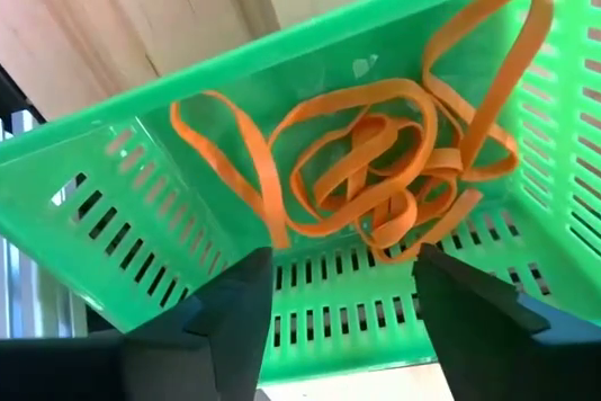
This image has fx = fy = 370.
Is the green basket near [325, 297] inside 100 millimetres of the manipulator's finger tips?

Yes

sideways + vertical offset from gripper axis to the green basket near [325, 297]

Left by 6 millimetres, down by 35 millimetres

